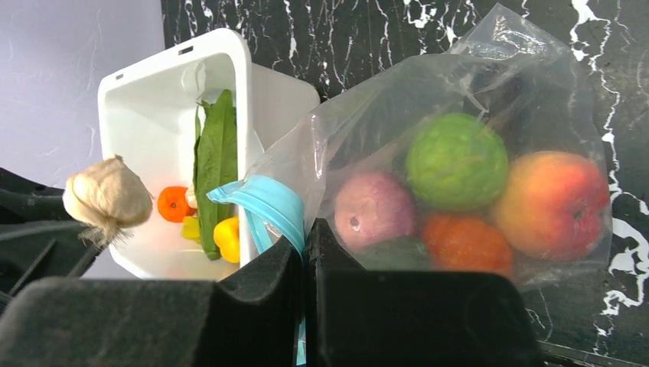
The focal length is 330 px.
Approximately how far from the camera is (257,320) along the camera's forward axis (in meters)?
0.05

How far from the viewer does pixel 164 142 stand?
0.64 m

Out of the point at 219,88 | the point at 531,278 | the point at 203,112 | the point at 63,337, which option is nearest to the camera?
the point at 63,337

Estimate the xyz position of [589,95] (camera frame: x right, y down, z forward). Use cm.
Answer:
(20.7, -7.2, 25.7)

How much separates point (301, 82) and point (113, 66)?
0.49m

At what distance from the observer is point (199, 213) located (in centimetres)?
54.1

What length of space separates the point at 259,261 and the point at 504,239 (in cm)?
23.0

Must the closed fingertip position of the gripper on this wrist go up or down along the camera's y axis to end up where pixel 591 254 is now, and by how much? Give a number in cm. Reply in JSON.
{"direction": "down", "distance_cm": 3.7}

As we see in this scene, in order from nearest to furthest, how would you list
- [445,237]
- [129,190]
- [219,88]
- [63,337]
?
[63,337] → [129,190] → [445,237] → [219,88]

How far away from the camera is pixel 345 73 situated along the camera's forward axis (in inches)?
15.98

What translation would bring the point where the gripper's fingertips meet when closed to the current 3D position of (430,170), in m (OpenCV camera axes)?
(0.086, -0.030, 0.097)

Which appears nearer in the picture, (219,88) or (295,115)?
(295,115)

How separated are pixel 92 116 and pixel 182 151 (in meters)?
0.18

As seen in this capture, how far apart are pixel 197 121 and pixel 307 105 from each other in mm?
267

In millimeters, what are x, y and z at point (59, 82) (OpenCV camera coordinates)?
(-480, -190, 593)

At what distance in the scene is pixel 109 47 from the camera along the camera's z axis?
0.65m

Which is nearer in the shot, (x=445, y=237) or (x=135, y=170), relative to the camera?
(x=445, y=237)

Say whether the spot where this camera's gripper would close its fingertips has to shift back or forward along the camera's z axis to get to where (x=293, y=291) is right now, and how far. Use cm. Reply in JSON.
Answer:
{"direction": "back", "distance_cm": 4.8}

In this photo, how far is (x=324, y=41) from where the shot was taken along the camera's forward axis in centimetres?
42.3

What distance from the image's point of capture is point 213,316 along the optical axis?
3.7cm

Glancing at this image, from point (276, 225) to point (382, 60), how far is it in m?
0.30

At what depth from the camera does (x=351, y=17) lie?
0.39m

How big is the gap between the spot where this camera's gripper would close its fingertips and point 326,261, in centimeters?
5.6

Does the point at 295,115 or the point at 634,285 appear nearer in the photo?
the point at 634,285

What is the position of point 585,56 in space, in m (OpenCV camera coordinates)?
(0.204, -0.102, 0.256)

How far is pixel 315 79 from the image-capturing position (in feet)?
1.43

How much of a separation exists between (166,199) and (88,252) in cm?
42.5
